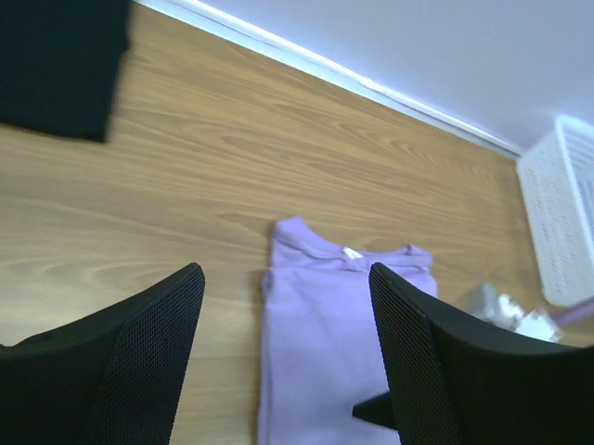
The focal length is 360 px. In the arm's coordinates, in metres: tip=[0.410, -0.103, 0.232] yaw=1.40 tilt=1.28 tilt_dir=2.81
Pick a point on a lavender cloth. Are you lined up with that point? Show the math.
Lavender cloth: pixel (322, 365)
Spot straight below the gripper: (180, 318)
Gap right in the image ≈ 0.154 m
Gap up in the image ≈ -0.044 m
Image right, in the arm's axes = (cos(yaw), sin(yaw)) = (cos(1.40), sin(1.40)) = (0.170, 0.985)
Image up, in the arm's axes = (-sin(yaw), cos(yaw)) = (-0.985, 0.170)
Move = gap right · image right + gap up · image up = 0.154 · (0.170, 0.985) + (-0.044) · (-0.985, 0.170) = (0.070, 0.144) m
New position = tip + move = (0.410, -0.103) + (0.070, 0.144) = (0.480, 0.041) m
Distance to move = √(0.070² + 0.144²) = 0.160 m
Lined up (within 0.02 m)? 0.160 ≥ 0.02, so no
